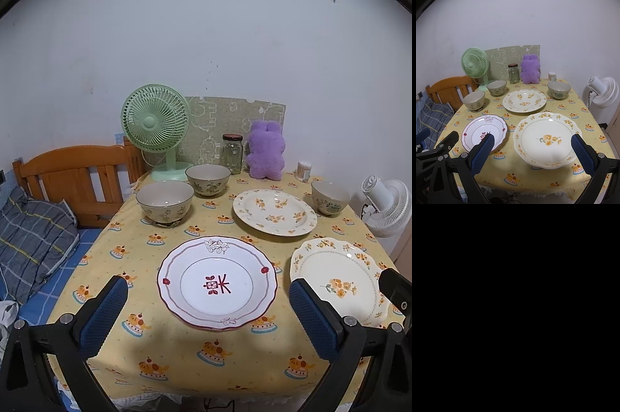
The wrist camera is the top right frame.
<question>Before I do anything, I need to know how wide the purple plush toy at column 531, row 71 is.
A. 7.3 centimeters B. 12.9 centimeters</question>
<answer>B</answer>
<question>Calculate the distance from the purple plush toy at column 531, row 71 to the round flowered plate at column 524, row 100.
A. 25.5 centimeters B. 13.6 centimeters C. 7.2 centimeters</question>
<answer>A</answer>
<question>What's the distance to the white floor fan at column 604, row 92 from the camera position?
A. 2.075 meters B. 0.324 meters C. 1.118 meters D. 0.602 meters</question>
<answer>D</answer>
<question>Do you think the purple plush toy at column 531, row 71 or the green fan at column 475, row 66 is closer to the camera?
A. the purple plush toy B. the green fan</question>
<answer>B</answer>
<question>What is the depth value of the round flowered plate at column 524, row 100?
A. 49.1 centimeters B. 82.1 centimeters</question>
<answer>A</answer>
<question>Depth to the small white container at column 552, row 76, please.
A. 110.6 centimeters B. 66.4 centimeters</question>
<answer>B</answer>
